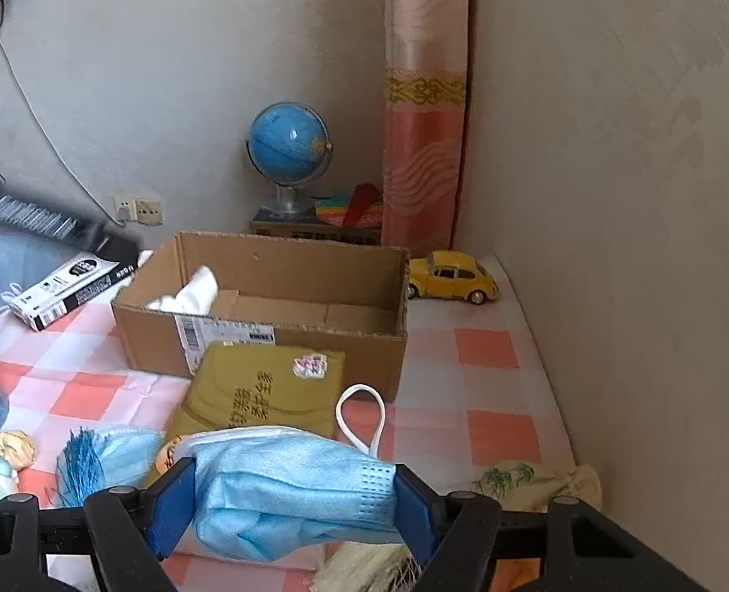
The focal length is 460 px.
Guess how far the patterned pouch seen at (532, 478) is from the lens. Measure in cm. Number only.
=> 25.7
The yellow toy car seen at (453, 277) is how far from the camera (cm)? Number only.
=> 48.3
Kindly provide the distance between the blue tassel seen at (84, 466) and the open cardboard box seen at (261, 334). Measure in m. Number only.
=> 0.150
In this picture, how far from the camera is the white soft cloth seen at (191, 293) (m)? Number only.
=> 0.368
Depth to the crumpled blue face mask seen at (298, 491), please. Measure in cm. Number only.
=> 11.9
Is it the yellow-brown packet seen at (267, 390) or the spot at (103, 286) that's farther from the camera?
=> spot at (103, 286)
